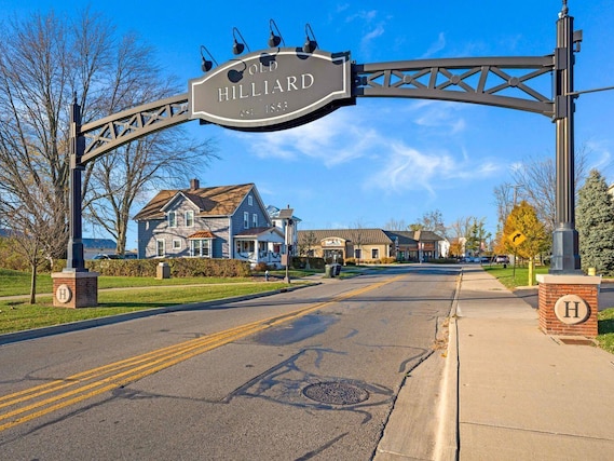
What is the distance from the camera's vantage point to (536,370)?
237 inches

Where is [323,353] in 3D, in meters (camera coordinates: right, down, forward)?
(0.28, 2.12, 7.68)

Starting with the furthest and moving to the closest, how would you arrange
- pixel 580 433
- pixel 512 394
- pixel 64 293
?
pixel 64 293 → pixel 512 394 → pixel 580 433

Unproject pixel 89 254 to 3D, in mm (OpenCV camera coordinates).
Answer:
(-37608, 4098, 76700)

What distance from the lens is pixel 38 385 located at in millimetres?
5714

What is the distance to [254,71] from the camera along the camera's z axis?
35.6 ft

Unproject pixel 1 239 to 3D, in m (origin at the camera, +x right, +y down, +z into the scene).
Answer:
(-12.28, 0.35, 17.87)

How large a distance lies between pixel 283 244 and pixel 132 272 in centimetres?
1649

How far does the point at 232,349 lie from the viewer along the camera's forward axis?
25.9ft

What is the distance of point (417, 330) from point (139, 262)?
2617 cm

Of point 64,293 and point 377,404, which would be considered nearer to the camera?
point 377,404

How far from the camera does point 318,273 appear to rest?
1507 inches

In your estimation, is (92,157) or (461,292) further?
(461,292)

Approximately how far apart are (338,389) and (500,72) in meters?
7.19

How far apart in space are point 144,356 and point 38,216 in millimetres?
9497

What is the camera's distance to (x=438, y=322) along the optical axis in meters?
11.5

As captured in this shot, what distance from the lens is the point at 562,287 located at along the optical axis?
27.4 feet

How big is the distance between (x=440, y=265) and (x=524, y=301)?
59.1 meters

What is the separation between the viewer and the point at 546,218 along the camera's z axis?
36.2 meters

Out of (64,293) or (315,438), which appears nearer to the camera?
(315,438)

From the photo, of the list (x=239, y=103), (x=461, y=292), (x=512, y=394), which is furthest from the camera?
(x=461, y=292)

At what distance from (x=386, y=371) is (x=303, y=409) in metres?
2.05

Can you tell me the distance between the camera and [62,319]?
10812 mm
